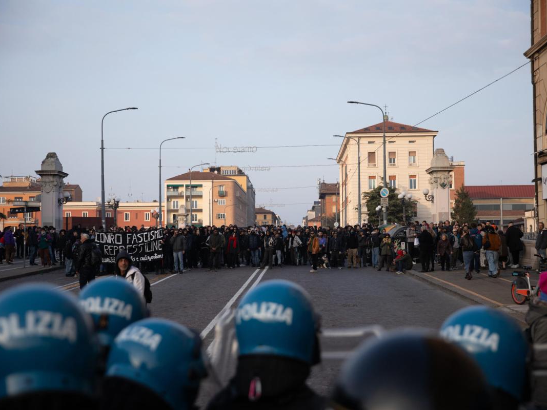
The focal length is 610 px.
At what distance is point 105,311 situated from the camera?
3494 mm

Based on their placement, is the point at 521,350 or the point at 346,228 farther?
the point at 346,228

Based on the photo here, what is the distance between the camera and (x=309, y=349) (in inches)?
127

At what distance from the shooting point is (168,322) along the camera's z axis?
2.97 meters

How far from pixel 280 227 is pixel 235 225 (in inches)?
86.7

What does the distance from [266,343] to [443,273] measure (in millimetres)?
19390

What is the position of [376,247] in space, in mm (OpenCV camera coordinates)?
(4463, 1863, 26538)

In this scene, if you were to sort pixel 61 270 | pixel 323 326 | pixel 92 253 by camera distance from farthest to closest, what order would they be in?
pixel 61 270, pixel 92 253, pixel 323 326

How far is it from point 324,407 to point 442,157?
3690 cm

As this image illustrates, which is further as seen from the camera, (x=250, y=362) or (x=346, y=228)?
(x=346, y=228)

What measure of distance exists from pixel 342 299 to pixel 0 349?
12440 mm

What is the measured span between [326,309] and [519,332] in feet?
30.8

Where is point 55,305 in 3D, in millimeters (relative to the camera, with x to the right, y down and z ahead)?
(-849, 390, 2378)

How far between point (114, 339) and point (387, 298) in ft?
38.7

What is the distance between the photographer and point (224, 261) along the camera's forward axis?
91.2 feet

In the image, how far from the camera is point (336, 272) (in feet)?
77.6

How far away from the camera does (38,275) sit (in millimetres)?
22830

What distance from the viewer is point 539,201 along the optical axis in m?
24.0

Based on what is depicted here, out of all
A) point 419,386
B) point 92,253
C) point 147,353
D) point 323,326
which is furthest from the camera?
point 92,253

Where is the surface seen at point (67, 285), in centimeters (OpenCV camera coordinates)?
(-619, 243, 1838)

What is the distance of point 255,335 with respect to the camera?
3.17 meters

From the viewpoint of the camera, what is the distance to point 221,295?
49.8 feet

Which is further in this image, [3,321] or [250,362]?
[250,362]
